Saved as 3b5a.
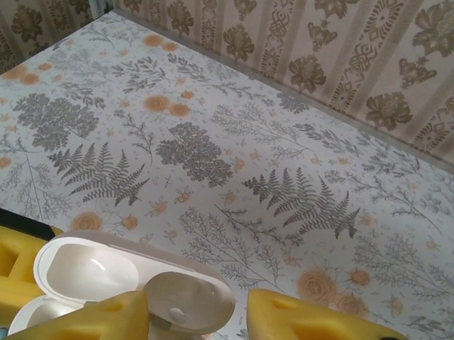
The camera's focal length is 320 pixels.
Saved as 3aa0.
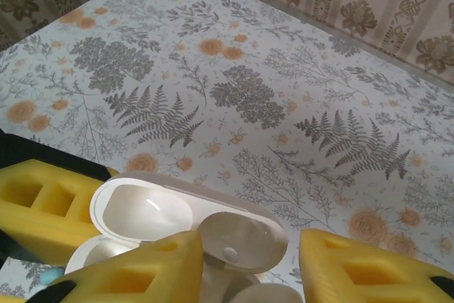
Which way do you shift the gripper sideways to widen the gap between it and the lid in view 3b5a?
right
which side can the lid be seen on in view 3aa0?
left
